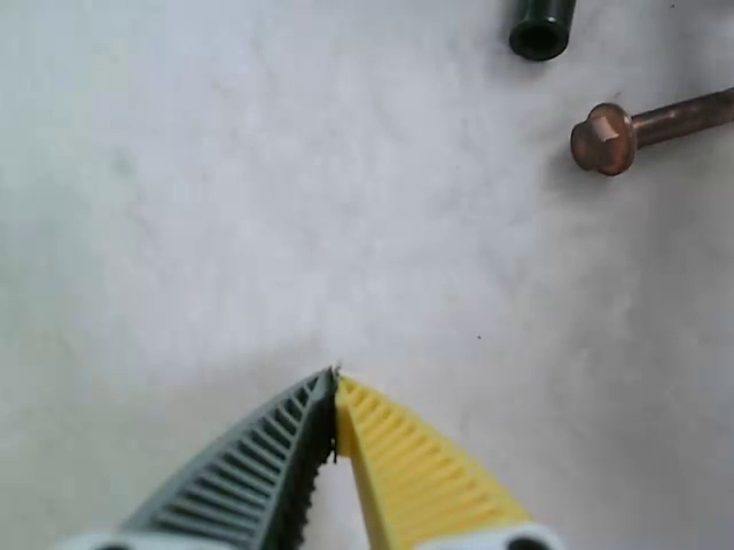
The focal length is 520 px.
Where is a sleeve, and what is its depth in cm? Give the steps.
Position in the image: (541, 25)
Edges: (512, 30), (570, 30)
Apparent size = 570 - 512 = 58 px
Actual size ≈ 1.8 cm
Depth = focal length · actual size / apparent size = 520 · 1.8 / 58 = 16.1 cm
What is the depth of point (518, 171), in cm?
16.0
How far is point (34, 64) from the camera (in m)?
0.18
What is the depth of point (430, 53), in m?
0.17
